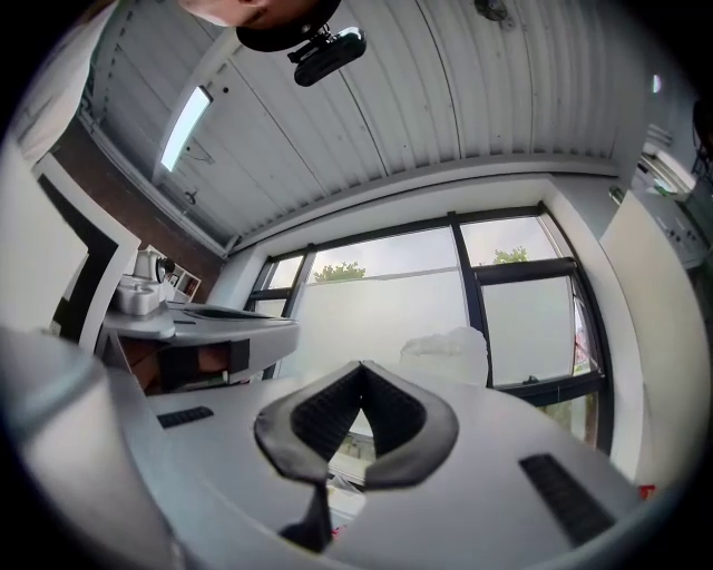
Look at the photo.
Input: How long would a straight line from pixel (287, 149) to pixel (318, 337) be in cm?
Output: ~182 centimeters
Input: distance camera pixel (318, 337)
(Unit: cm)
Output: ~142 centimeters
Input: Does pixel (328, 359) or pixel (265, 243) sit farther from the camera?
Output: Pixel (265, 243)
Input: How far is pixel (324, 126) from where the picture was taken in cm?
Output: ~113 centimeters
Input: Give me the depth of pixel (312, 360). (Unit: cm)
Output: ~133 centimeters
Input: From the camera, how far is pixel (287, 149) in cm?
Output: ~133 centimeters
Input: camera to pixel (207, 257) distance pls
(Unit: cm)
Output: ~244 centimeters
